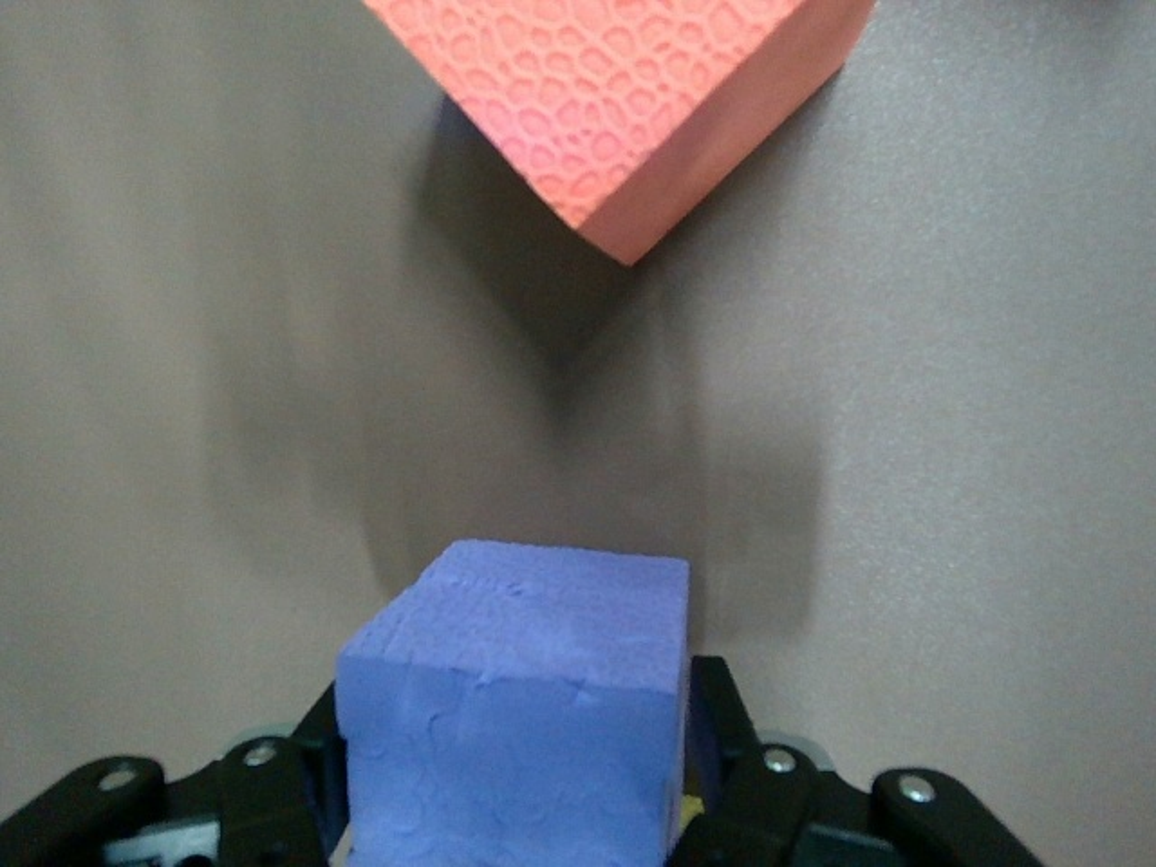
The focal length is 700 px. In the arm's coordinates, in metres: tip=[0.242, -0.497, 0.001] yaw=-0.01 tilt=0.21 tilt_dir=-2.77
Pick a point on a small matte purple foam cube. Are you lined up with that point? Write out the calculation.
Small matte purple foam cube: pixel (512, 699)
Spot straight below the gripper: (539, 705)
Offset right in the picture ≈ 0.008 m (measured in the arm's xy plane; from this camera angle, the point appears left of the landing spot)
Offset up in the picture ≈ 0.028 m
Picture right, in the arm's axes = (cos(yaw), sin(yaw)) = (cos(-0.01), sin(-0.01)) = (1.000, -0.010)
Picture up, in the arm's axes = (-sin(yaw), cos(yaw)) = (0.010, 1.000)
Move = offset right * picture right + offset up * picture up = 0.008 * (1.000, -0.010) + 0.028 * (0.010, 1.000) = (0.008, 0.028) m
Target = tip + move = (0.242, -0.497) + (0.008, 0.028) = (0.250, -0.469) m
Length of the move = sqrt(0.008^2 + 0.028^2) = 0.029 m
Lined up (within 0.02 m)? 0.029 >= 0.02, so no
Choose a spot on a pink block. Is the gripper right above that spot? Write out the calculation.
Pink block: pixel (624, 107)
Spot straight below the gripper: (539, 705)
Offset right in the picture ≈ 0.028 m
Offset up in the picture ≈ 0.116 m
Picture right, in the arm's axes = (cos(yaw), sin(yaw)) = (cos(-0.01), sin(-0.01)) = (1.000, -0.010)
Picture up, in the arm's axes = (-sin(yaw), cos(yaw)) = (0.010, 1.000)
Move = offset right * picture right + offset up * picture up = 0.028 * (1.000, -0.010) + 0.116 * (0.010, 1.000) = (0.029, 0.116) m
Target = tip + move = (0.242, -0.497) + (0.029, 0.116) = (0.271, -0.381) m
Length of the move = sqrt(0.029^2 + 0.116^2) = 0.120 m
Lined up (within 0.02 m)? 0.120 >= 0.02, so no
